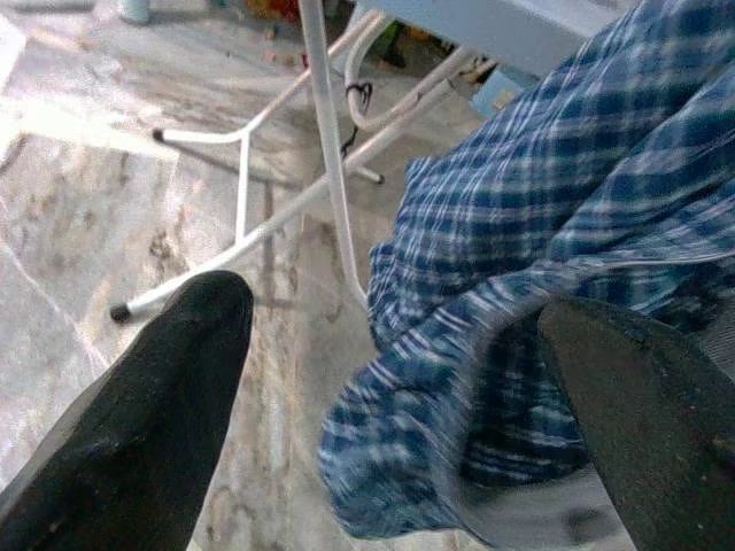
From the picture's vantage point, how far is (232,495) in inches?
28.58

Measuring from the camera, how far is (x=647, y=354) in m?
0.069

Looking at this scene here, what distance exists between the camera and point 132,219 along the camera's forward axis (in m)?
0.909

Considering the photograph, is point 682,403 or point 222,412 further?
point 222,412

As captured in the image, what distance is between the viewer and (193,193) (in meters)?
1.001

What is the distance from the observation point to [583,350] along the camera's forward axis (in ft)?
0.283

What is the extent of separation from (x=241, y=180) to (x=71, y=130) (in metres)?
0.402

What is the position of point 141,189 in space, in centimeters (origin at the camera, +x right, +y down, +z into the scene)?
(-47.5, -17.6, 95.4)

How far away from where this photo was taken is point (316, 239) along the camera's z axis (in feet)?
3.537

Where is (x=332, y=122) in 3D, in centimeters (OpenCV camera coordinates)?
(-5.3, -20.4, 61.9)

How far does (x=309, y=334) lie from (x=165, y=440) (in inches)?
34.79

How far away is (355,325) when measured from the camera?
991mm

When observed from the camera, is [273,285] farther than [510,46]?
Yes

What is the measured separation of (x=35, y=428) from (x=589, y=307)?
2.661 ft

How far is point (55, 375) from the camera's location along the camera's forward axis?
0.713 metres

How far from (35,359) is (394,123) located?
0.656 meters

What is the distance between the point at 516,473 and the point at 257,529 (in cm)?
70.8

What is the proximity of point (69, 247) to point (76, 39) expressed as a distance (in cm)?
63.5

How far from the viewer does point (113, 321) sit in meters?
0.791

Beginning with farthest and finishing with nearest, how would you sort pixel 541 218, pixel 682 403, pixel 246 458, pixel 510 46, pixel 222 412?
pixel 246 458, pixel 510 46, pixel 541 218, pixel 222 412, pixel 682 403

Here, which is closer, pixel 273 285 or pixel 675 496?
pixel 675 496

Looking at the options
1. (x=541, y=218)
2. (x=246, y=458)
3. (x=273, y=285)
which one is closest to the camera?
(x=541, y=218)

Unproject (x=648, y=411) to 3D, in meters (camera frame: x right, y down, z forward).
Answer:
(0.041, 0.020, 0.068)
